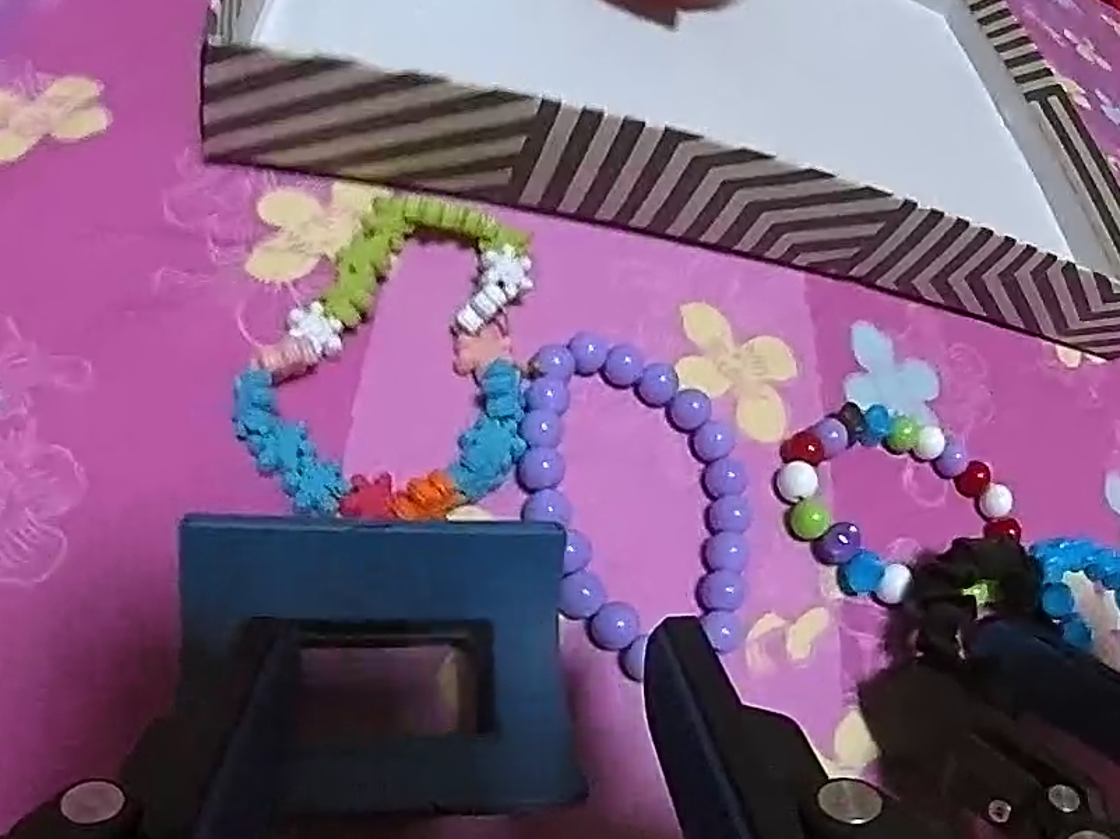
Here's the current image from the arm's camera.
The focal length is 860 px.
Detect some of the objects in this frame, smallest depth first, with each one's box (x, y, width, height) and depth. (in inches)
1. multicolored bead bracelet: [517, 332, 237, 348], 6.4 in
2. colorful flower bead necklace: [233, 195, 300, 324], 6.6 in
3. multicolored bead bracelet: [233, 359, 293, 160], 6.6 in
4. multicolored bead bracelet: [258, 194, 275, 186], 7.1 in
5. multicolored bead bracelet: [772, 402, 250, 202], 7.2 in

